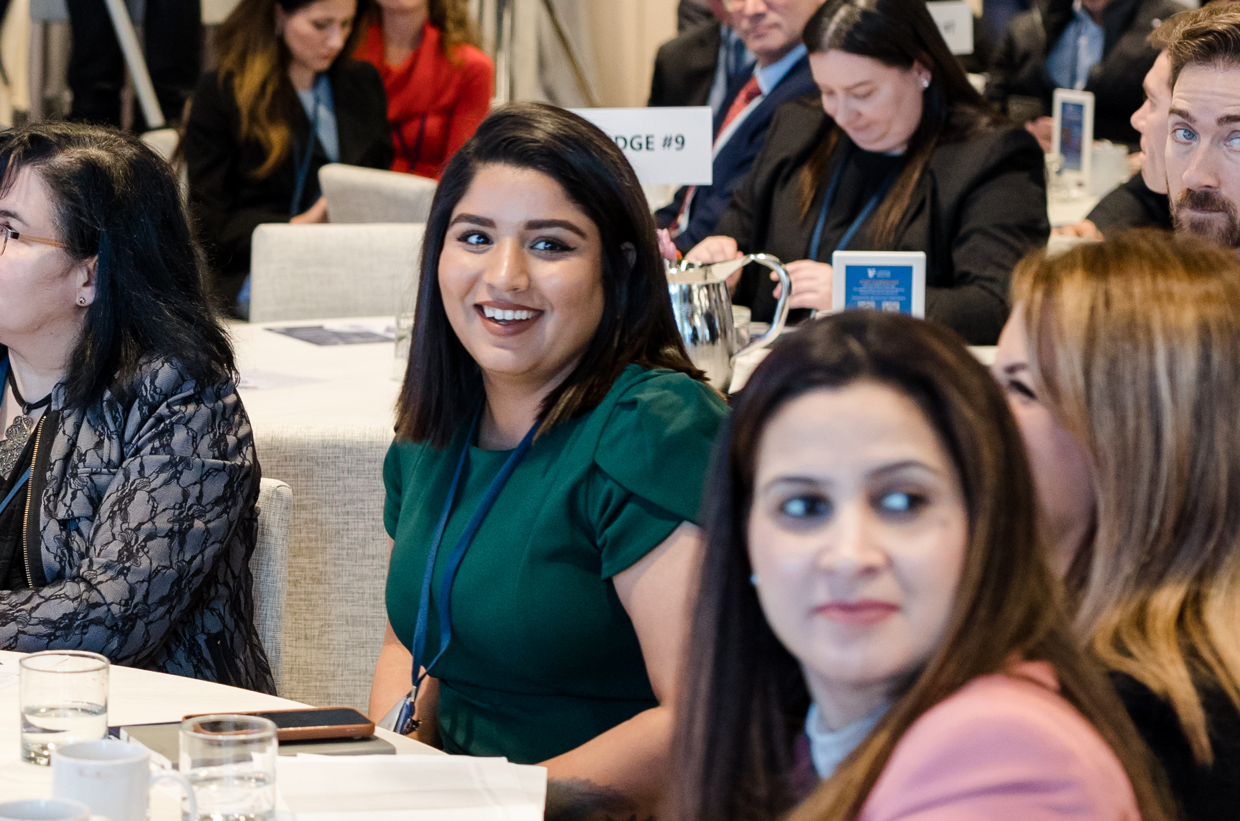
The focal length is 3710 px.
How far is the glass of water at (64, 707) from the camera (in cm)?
293.6
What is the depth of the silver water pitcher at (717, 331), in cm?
394.5
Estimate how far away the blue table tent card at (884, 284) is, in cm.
410.7
